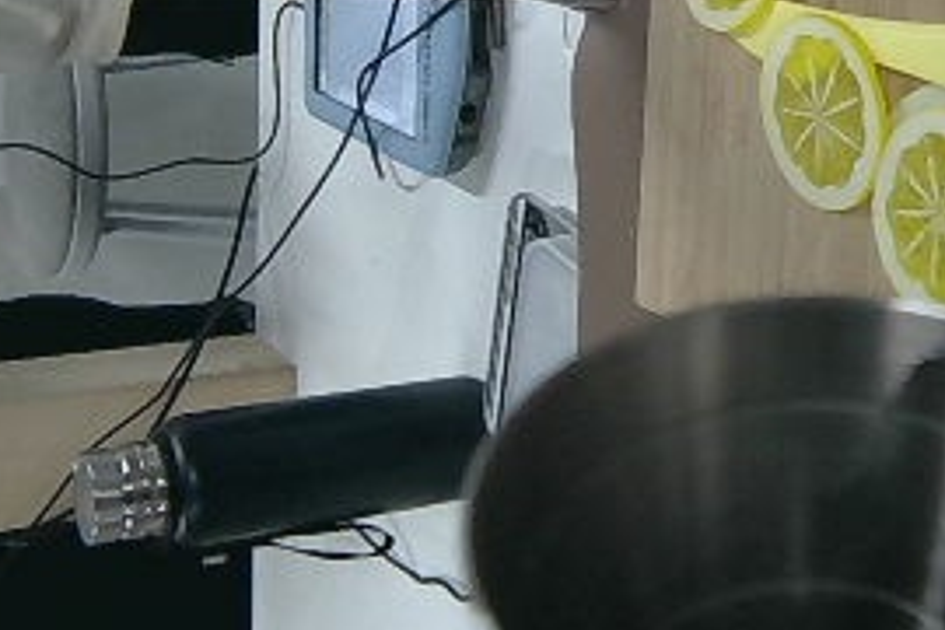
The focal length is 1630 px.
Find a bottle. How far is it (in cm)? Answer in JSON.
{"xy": [278, 467], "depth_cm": 87.0}
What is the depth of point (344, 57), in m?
1.042
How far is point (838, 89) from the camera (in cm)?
46.5
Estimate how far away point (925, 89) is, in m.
0.441
